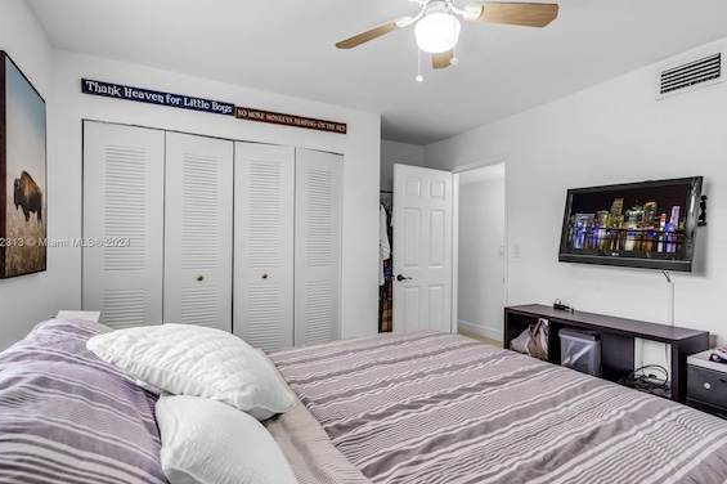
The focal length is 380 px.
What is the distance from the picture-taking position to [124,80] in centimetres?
288

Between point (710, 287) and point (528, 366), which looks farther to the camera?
point (710, 287)

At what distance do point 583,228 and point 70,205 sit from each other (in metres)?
3.84

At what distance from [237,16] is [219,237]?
1.65 metres

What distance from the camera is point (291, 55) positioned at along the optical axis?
8.90 ft

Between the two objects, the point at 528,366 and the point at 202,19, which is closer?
the point at 528,366

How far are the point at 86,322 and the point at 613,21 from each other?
118 inches

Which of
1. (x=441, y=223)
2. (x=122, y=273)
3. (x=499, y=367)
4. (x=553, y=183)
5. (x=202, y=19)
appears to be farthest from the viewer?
(x=441, y=223)

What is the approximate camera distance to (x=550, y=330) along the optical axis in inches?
119

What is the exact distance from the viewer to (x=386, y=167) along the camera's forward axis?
4.85 meters

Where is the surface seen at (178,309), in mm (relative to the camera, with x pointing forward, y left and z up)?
(3040, 1453, -532)

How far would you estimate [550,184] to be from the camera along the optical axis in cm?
342

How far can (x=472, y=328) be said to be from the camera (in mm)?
5487

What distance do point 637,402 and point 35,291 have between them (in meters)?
3.07

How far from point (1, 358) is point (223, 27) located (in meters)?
2.15

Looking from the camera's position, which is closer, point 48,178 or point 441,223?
point 48,178

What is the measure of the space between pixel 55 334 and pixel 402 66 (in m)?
2.57

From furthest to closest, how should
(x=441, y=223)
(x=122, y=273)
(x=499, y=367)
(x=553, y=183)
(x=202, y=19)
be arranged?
1. (x=441, y=223)
2. (x=553, y=183)
3. (x=122, y=273)
4. (x=202, y=19)
5. (x=499, y=367)

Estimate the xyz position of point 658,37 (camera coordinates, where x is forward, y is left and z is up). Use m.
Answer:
(2.35, -1.87, 1.30)

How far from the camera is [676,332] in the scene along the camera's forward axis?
234 centimetres

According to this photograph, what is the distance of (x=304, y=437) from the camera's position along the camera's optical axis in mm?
1113

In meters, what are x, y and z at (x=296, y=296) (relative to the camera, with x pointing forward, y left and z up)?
(3.48, 0.60, -0.50)

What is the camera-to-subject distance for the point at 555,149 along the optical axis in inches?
133
